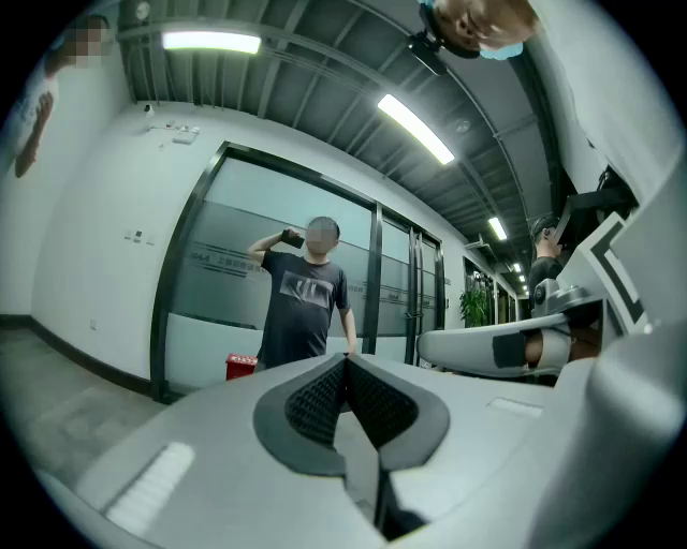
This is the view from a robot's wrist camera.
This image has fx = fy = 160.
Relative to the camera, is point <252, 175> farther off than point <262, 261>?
Yep
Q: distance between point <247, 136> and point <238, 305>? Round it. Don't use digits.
One hundred ninety-nine centimetres
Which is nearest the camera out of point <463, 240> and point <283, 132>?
Point <283, 132>
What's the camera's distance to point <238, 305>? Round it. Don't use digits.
One hundred twenty-seven centimetres
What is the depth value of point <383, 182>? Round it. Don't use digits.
Two hundred forty-four centimetres
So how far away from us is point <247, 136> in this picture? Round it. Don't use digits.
One hundred forty-six centimetres
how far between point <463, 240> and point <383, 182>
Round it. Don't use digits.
Two hundred eighty-three centimetres
